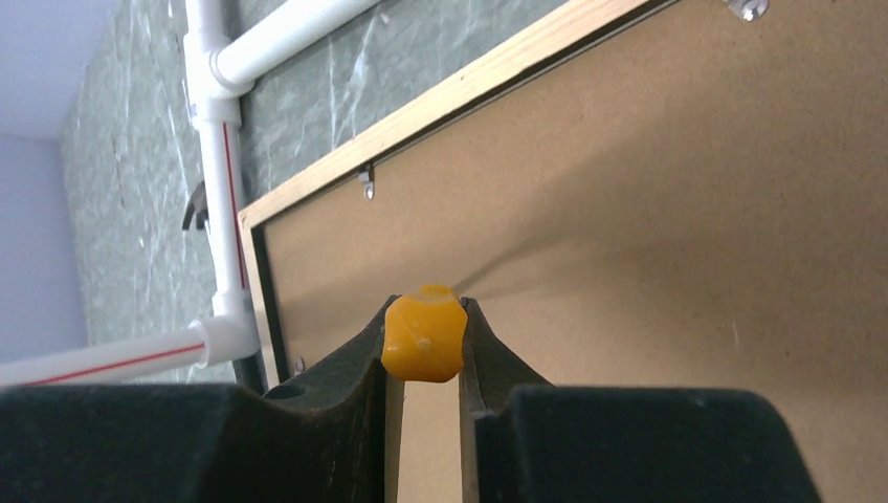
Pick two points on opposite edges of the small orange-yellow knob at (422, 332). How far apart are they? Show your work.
Physical span ≈ 1.6 cm
Opposite edges: (385, 329), (463, 336)
Span in pixels = √((463 − 385)² + (336 − 329)²) = 78 px
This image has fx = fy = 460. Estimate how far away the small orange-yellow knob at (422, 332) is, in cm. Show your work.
Distance from the camera = focal length × physical span ÷ span in pixels = 460 × 1.6 ÷ 78 = 9.4 cm
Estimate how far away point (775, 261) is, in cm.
13.3
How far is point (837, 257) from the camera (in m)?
0.12
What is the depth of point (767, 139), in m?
0.13
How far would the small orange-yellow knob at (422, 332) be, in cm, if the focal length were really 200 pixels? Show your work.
Distance from the camera = focal length × physical span ÷ span in pixels = 200 × 1.6 ÷ 78 = 4.1 cm
